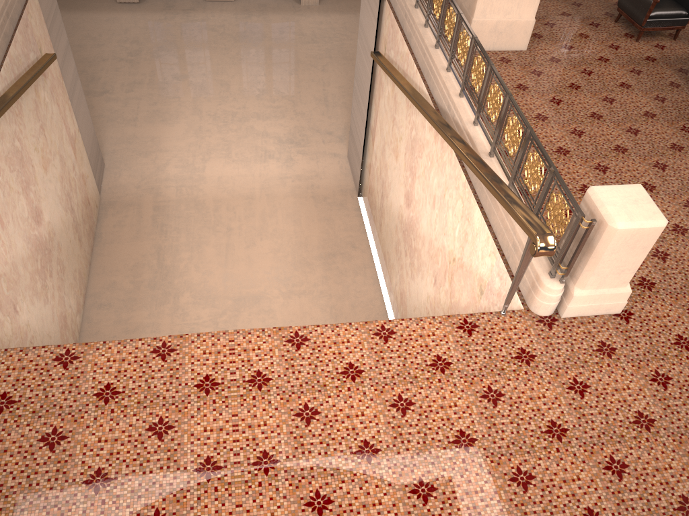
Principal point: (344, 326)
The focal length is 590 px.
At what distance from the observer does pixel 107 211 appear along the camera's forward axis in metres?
8.75

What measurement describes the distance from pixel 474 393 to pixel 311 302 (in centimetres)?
454

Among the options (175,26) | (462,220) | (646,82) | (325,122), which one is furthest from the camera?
(175,26)

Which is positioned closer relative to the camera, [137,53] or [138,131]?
[138,131]

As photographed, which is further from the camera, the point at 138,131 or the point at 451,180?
the point at 138,131

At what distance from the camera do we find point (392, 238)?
763 cm

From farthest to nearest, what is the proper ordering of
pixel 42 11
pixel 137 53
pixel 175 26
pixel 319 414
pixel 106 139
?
1. pixel 175 26
2. pixel 137 53
3. pixel 106 139
4. pixel 42 11
5. pixel 319 414

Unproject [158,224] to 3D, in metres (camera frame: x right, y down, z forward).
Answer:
(-2.72, -1.49, 8.66)

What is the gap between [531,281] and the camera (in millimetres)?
4032

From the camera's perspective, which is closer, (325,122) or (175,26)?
(325,122)

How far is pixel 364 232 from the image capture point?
29.1ft

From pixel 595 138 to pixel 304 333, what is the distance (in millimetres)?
3560

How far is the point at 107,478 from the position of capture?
10.2 feet

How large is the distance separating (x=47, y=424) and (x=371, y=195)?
249 inches

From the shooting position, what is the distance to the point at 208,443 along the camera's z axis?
3286 mm

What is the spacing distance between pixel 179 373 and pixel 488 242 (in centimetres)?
253

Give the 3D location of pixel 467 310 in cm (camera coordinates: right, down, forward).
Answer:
(107, -14, 516)

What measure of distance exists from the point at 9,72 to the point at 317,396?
471 centimetres

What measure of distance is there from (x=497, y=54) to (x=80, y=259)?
220 inches

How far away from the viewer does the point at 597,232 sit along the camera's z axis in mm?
3606

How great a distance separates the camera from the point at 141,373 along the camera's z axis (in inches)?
139

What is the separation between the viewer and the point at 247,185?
30.7 ft

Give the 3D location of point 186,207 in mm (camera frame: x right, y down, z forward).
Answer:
(-2376, -1779, 8925)
